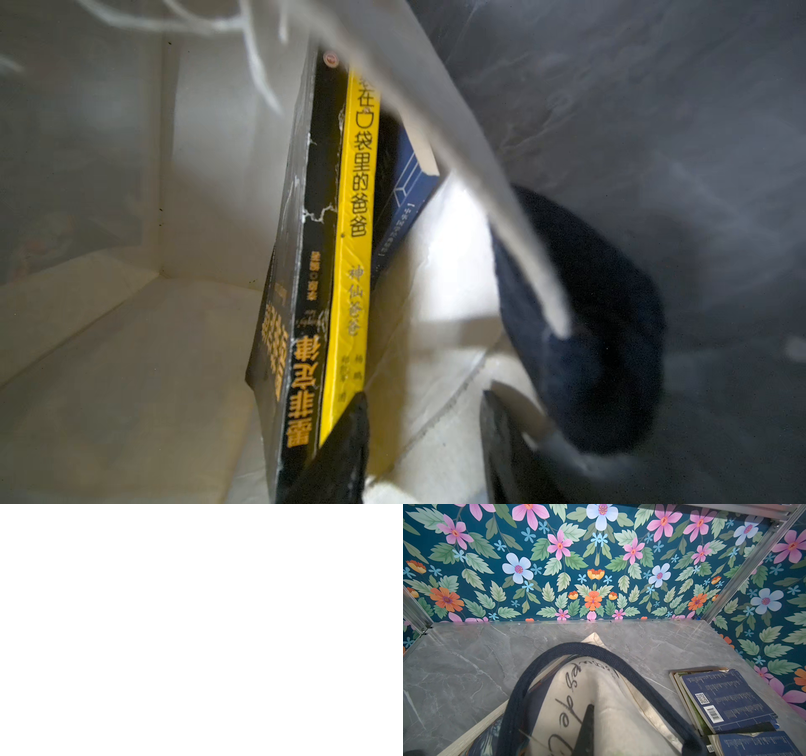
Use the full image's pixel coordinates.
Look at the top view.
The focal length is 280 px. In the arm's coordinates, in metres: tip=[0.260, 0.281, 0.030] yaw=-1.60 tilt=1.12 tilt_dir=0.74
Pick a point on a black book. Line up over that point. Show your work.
Black book: at (305, 305)
Spot straight below the gripper: (457, 398)
Offset right in the image ≈ -0.022 m
Offset up in the image ≈ 0.030 m
Image right, in the arm's axes = (cos(yaw), sin(yaw)) = (cos(-1.60), sin(-1.60)) = (-0.029, -1.000)
Image up, in the arm's axes = (-sin(yaw), cos(yaw)) = (1.000, -0.029)
Move = offset right · image right + offset up · image up = -0.022 · (-0.029, -1.000) + 0.030 · (1.000, -0.029) = (0.031, 0.021) m
New position = tip + move = (0.260, 0.281) + (0.031, 0.021) = (0.291, 0.302) m
Length of the move = √(0.031² + 0.021²) = 0.037 m
Lined up before moving (within 0.02 m)? 0.037 ≥ 0.02, so no
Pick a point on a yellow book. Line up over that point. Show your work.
Yellow book: at (353, 219)
Spot straight below the gripper: (457, 398)
Offset right in the image ≈ -0.012 m
Offset up in the image ≈ 0.061 m
Image right, in the arm's axes = (cos(yaw), sin(yaw)) = (cos(-1.60), sin(-1.60)) = (-0.029, -1.000)
Image up, in the arm's axes = (-sin(yaw), cos(yaw)) = (1.000, -0.029)
Move = offset right · image right + offset up · image up = -0.012 · (-0.029, -1.000) + 0.061 · (1.000, -0.029) = (0.061, 0.010) m
New position = tip + move = (0.260, 0.281) + (0.061, 0.010) = (0.321, 0.291) m
Length of the move = √(0.061² + 0.010²) = 0.062 m
Lined up before moving (within 0.02 m)? 0.062 ≥ 0.02, so no
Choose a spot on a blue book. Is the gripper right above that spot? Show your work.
Blue book: at (410, 188)
Spot straight below the gripper: (457, 398)
Offset right in the image ≈ 0.001 m
Offset up in the image ≈ 0.073 m
Image right, in the arm's axes = (cos(yaw), sin(yaw)) = (cos(-1.60), sin(-1.60)) = (-0.029, -1.000)
Image up, in the arm's axes = (-sin(yaw), cos(yaw)) = (1.000, -0.029)
Move = offset right · image right + offset up · image up = 0.001 · (-0.029, -1.000) + 0.073 · (1.000, -0.029) = (0.073, -0.003) m
New position = tip + move = (0.260, 0.281) + (0.073, -0.003) = (0.333, 0.278) m
Length of the move = √(0.073² + (-0.003)²) = 0.073 m
Lined up (within 0.02 m)? 0.073 ≥ 0.02, so no
